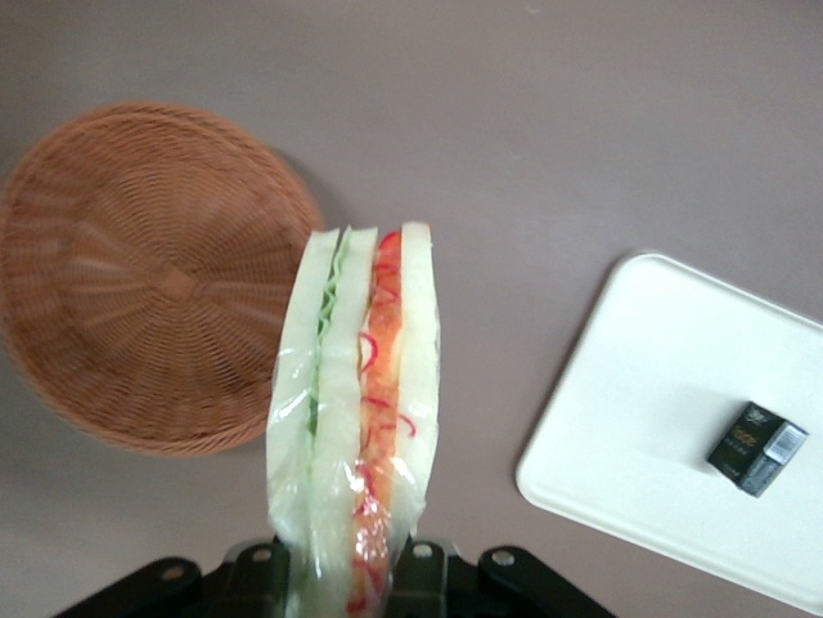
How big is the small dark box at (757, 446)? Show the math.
Physical size ~ 6.9 cm
Edges: (731, 480), (779, 418)
Size in pixels = sqrt((779 - 731)**2 + (480 - 418)**2) = 78 px
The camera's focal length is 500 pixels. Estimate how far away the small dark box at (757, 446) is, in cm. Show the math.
Distance = focal length * physical size / size in pixels = 500 * 6.9 / 78 = 44.2 cm
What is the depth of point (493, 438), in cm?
48.7
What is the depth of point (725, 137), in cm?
43.9
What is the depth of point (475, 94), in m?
0.435
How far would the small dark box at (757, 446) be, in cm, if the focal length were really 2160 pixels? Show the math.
Distance = focal length * physical size / size in pixels = 2160 * 6.9 / 78 = 191.1 cm
